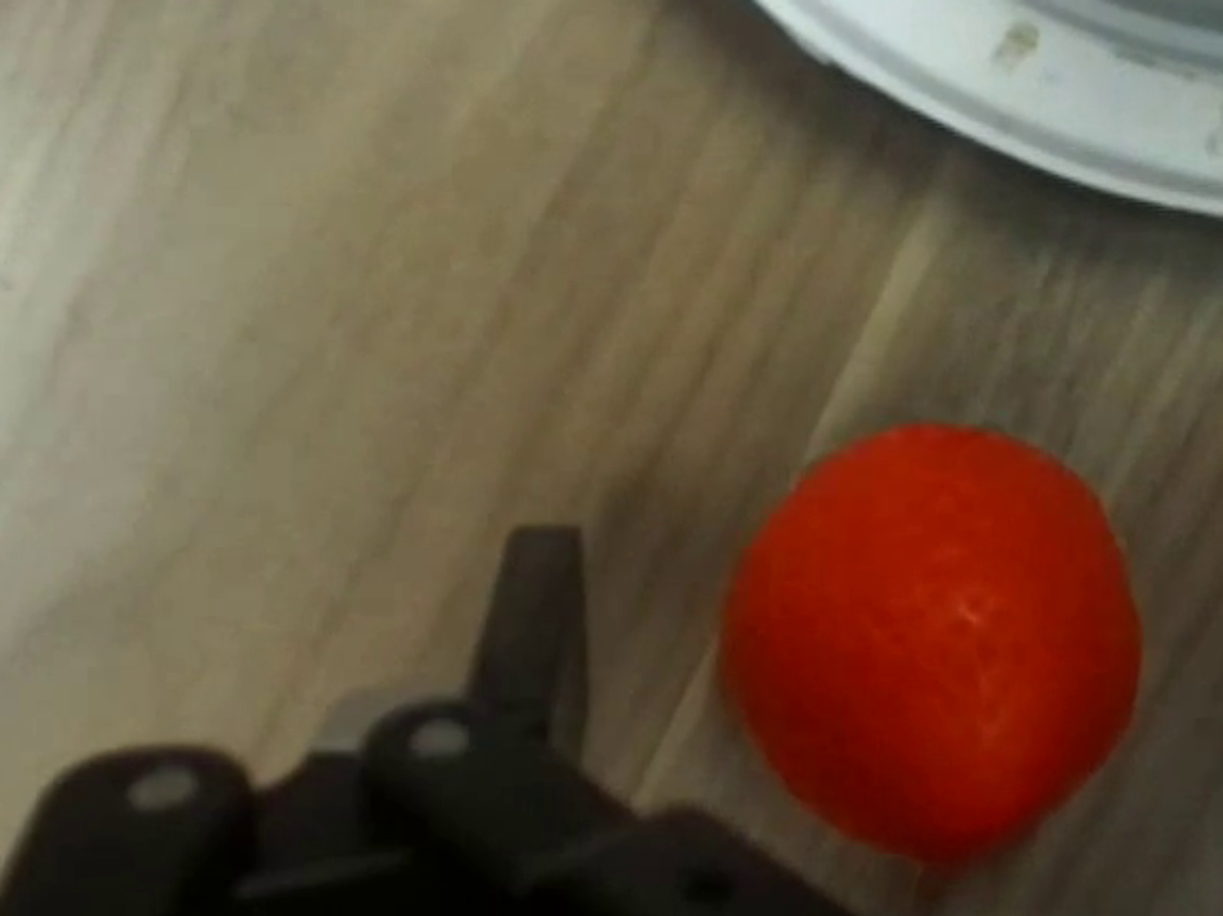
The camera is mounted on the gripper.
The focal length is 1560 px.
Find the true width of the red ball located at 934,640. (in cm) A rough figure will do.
I'd put it at 4 cm.
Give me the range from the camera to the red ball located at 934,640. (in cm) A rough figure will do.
About 15 cm.
